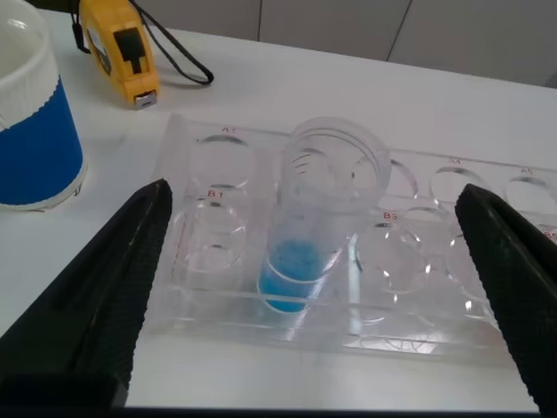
Q: Let me know how far beyond point (5,271) point (492,152) sits along the viewing direction.
Options: 1.9 centimeters | 4.1 centimeters | 0.9 centimeters | 8.8 centimeters
A: 8.8 centimeters
Q: What distance separates point (85,173) from the camera?
Options: 23.2 centimeters | 48.8 centimeters
A: 23.2 centimeters
Q: Is point (93,29) set back farther from the camera than point (236,398)?
Options: Yes | No
A: Yes
Q: Depth to point (315,148), please.
Options: 8.2 centimeters | 5.4 centimeters | 12.4 centimeters
A: 12.4 centimeters
Q: What's the depth of point (0,187) in this frame?
Options: 2.2 centimeters | 4.5 centimeters | 19.0 centimeters | 9.3 centimeters
A: 19.0 centimeters
Q: What is the Euclidean distance between point (5,271) and point (93,29)?
Options: 15.9 centimeters | 29.1 centimeters | 53.4 centimeters
A: 15.9 centimeters
Q: Distance of point (85,173) relative to point (492,152)?
Options: 87.8 centimeters | 16.6 centimeters | 50.4 centimeters | 28.9 centimeters
A: 28.9 centimeters
